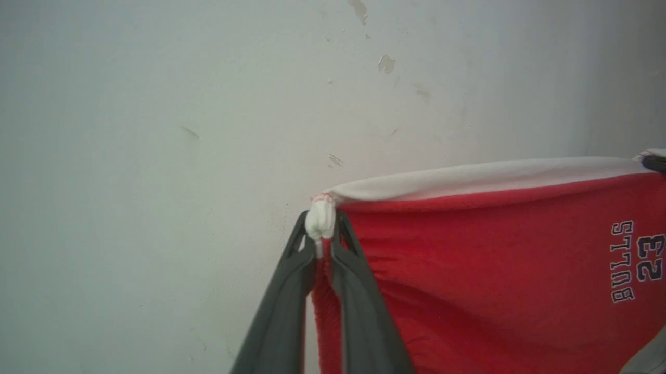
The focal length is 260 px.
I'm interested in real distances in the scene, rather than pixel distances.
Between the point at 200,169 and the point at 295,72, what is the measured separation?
0.131 m

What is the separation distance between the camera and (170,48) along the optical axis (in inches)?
8.67

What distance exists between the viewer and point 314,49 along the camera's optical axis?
256 millimetres

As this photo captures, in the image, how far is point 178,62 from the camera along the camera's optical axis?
0.224 meters

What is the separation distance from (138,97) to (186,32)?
70 mm

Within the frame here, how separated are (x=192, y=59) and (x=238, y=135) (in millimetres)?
76

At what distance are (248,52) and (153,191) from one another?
155 millimetres

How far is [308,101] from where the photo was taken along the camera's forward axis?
261 millimetres

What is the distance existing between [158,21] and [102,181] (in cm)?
14.7

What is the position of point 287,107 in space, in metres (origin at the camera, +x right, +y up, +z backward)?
(-0.042, 0.071, -0.256)

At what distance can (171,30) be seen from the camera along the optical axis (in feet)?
0.716

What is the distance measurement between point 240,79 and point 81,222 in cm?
19.0

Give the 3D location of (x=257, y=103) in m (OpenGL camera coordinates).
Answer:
(-0.070, 0.073, -0.247)

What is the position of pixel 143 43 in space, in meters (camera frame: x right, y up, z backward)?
(-0.159, 0.116, -0.214)

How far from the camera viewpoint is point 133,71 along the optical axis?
215 mm

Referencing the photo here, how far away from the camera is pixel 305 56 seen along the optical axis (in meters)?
0.254

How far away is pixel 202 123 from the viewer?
237mm

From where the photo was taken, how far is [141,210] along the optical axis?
0.233 m
